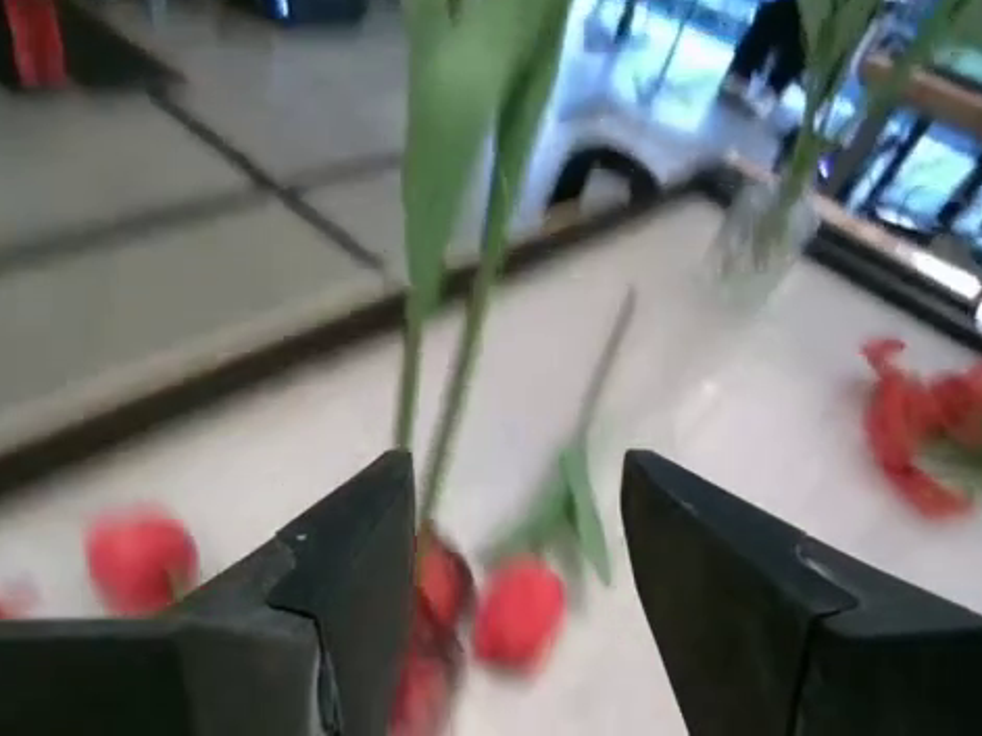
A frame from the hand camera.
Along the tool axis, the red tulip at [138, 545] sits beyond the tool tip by 119 millimeters.
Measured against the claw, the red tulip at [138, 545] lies left.
